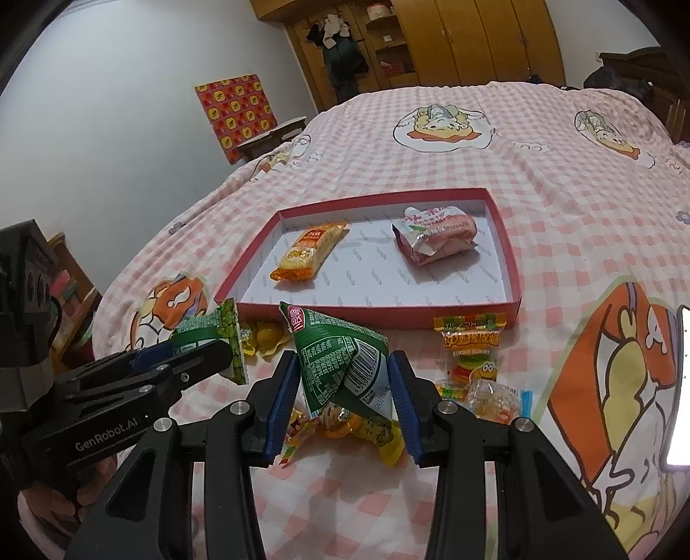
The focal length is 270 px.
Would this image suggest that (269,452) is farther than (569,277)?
No

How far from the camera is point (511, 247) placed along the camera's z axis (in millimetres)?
181

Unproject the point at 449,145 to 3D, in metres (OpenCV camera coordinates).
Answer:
(0.220, -0.307, 0.472)

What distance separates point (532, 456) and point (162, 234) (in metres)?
0.70

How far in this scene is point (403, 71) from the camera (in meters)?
2.11

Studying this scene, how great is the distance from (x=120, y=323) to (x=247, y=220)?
0.32 m

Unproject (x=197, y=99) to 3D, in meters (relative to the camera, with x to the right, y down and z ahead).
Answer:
(-1.127, -1.446, 1.390)

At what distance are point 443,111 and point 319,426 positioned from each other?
807mm

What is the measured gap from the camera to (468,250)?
23.3cm

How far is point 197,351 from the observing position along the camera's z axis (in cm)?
12.2

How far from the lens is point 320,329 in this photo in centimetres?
10.8

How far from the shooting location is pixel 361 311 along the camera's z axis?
19.1 cm

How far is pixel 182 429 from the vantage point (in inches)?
2.52

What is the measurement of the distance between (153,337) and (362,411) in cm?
32.7

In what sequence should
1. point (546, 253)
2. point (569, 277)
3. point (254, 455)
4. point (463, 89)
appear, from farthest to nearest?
point (463, 89)
point (546, 253)
point (569, 277)
point (254, 455)

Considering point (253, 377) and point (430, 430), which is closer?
point (430, 430)

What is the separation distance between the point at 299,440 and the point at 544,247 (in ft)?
0.88

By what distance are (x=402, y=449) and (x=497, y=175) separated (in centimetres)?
39.4

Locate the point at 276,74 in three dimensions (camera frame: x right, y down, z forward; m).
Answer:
(-0.763, -2.364, 2.128)

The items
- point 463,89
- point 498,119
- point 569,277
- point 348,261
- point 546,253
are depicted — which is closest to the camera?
point 569,277

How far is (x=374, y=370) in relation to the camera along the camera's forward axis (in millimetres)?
104

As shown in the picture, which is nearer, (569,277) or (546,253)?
(569,277)

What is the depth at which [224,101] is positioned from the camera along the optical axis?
1.63m
